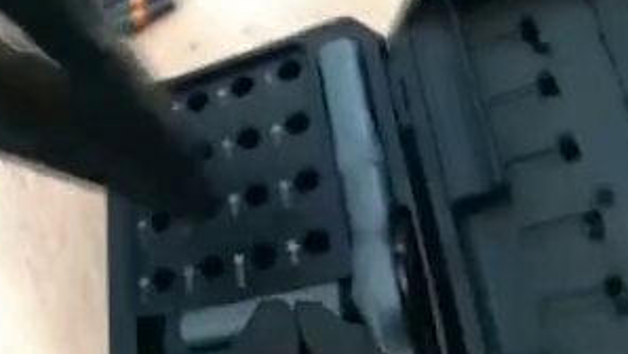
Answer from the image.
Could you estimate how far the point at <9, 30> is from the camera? 4.6 in
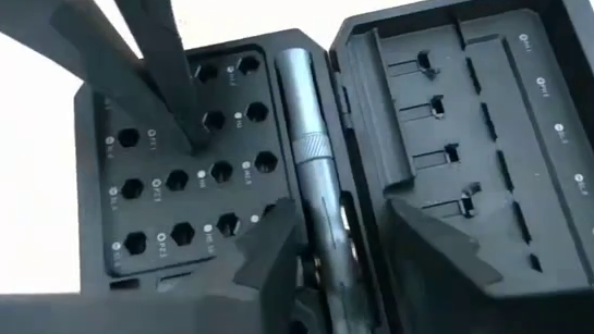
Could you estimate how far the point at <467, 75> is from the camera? 4.5 in
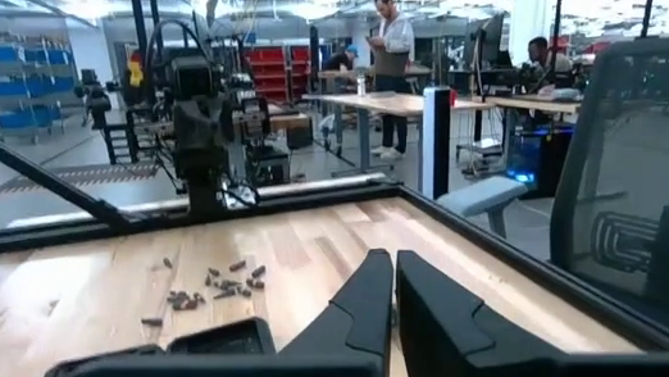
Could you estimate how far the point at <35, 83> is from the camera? 171.8 in
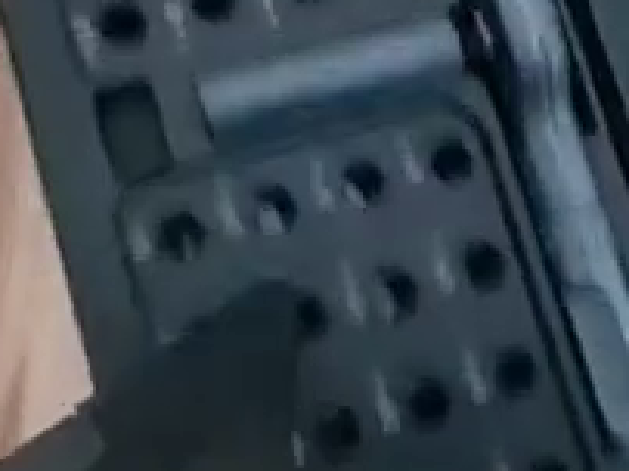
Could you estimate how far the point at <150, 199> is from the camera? 6.0 in
